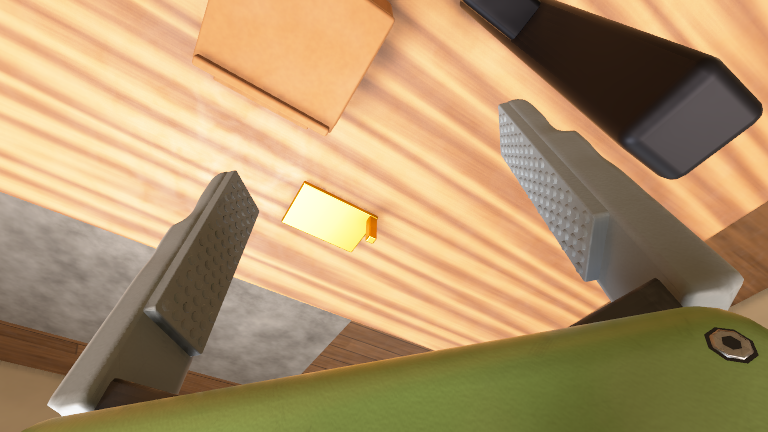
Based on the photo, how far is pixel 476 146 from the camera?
500 millimetres

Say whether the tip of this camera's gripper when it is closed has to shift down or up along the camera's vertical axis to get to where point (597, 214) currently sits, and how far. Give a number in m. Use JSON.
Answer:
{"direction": "down", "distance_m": 0.021}

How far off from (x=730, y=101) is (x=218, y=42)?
1.182ft

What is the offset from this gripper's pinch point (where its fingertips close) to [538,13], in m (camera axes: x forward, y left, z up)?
(0.073, -0.101, 0.102)

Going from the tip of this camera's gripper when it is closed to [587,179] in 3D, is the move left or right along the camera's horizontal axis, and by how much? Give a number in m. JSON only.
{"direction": "right", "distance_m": 0.055}

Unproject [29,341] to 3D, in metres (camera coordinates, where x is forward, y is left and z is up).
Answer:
(2.098, 2.088, -0.739)

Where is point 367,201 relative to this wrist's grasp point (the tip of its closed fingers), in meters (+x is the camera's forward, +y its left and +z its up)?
(0.412, 0.020, 0.001)

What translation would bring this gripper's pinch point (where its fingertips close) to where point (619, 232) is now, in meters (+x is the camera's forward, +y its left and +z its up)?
(-0.070, -0.055, -0.025)

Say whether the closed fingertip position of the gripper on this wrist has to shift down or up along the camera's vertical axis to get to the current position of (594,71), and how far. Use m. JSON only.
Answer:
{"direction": "up", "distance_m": 0.040}

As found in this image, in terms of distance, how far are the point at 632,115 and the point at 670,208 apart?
0.58 metres

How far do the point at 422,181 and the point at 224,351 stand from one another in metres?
2.12

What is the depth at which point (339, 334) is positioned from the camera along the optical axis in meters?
2.07

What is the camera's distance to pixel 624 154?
0.51m

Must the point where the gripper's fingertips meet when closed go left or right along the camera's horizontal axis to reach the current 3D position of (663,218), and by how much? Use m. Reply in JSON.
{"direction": "right", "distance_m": 0.062}

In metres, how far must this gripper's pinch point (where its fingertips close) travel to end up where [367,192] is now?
0.40

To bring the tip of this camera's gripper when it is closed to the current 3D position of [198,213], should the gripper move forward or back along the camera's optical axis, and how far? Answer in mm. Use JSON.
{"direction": "back", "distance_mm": 24}

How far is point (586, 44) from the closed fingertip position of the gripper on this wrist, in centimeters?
11.7

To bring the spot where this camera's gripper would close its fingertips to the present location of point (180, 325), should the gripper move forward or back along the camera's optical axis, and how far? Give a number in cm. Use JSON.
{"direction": "back", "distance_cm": 4.9}

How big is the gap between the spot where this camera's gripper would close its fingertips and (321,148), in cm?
37.2

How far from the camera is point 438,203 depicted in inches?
22.04
